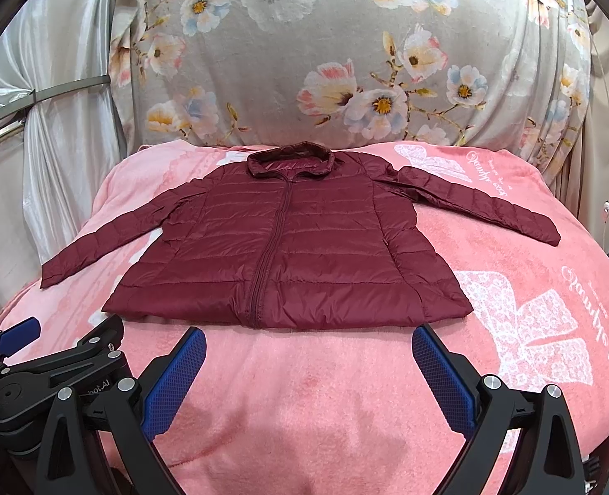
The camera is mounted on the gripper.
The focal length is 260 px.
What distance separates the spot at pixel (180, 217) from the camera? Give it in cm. 48.6
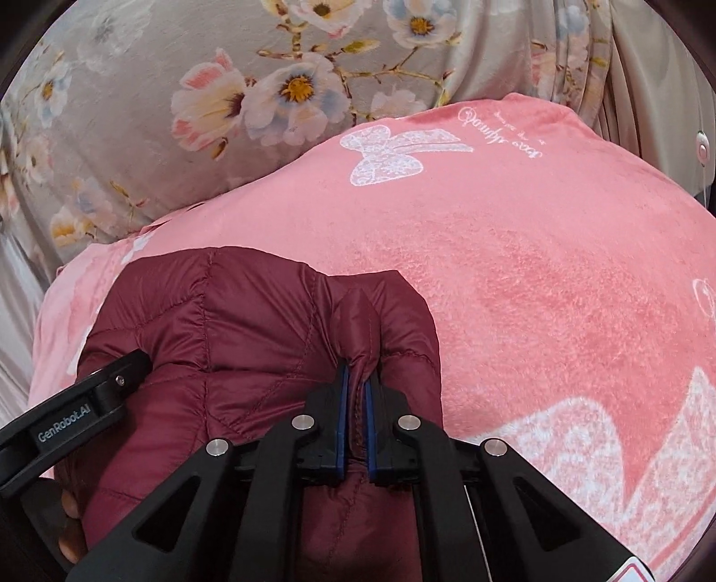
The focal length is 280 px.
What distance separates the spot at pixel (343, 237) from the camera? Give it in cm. 26.7
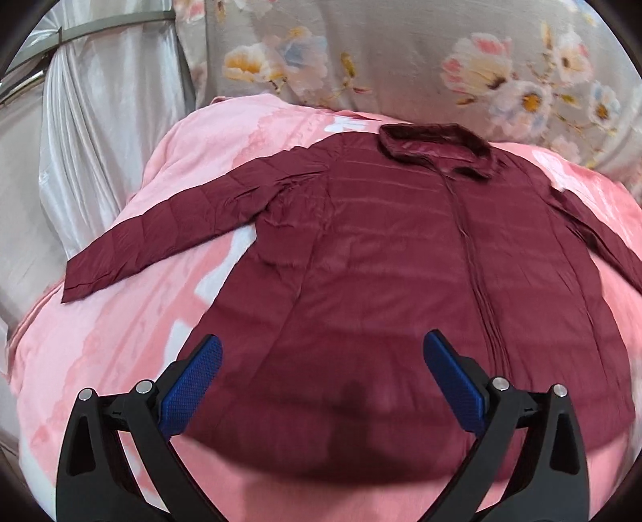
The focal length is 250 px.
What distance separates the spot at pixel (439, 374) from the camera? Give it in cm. 8.8
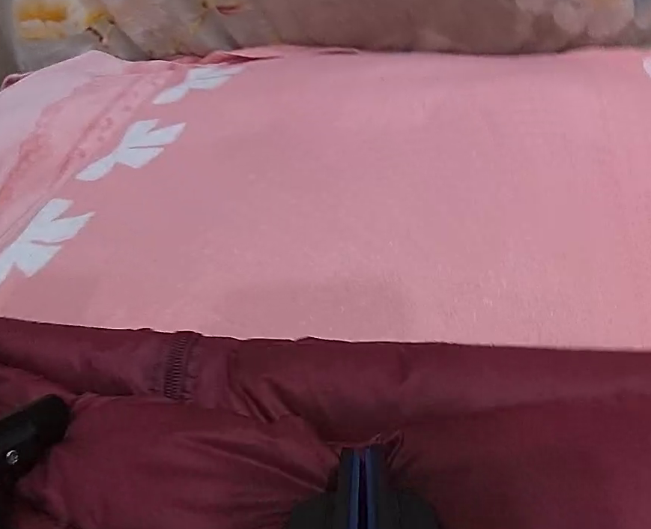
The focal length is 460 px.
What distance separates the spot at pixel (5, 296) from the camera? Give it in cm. 30.1
